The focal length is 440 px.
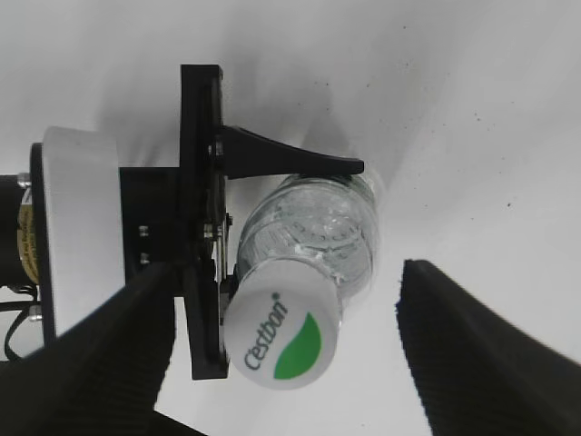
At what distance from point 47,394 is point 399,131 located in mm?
243

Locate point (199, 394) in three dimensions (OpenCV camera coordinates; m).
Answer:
(-0.070, 0.144, 0.335)

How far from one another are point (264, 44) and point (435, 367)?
0.753ft

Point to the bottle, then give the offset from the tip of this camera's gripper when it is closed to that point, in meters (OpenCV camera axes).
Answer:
(313, 226), offset (0.009, -0.016, 0.050)

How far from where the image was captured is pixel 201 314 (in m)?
0.227

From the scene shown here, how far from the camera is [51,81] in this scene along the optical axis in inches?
12.04

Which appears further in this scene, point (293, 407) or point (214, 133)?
point (293, 407)

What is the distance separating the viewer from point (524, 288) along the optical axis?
280 millimetres

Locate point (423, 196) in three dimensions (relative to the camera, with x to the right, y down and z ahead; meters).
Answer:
(0.082, -0.003, 0.279)

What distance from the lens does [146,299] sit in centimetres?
9.9

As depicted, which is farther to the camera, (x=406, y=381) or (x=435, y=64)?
(x=406, y=381)

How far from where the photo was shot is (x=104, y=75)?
0.299 meters

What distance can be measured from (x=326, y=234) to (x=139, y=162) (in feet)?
0.606

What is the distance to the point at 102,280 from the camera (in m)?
0.146

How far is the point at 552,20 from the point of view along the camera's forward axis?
24.9cm

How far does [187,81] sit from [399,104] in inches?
5.09

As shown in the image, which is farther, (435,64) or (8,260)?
(435,64)

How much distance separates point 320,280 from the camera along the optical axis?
127 millimetres

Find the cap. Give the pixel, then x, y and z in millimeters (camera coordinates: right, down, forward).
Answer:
(283, 337), at (-2, 36, 117)
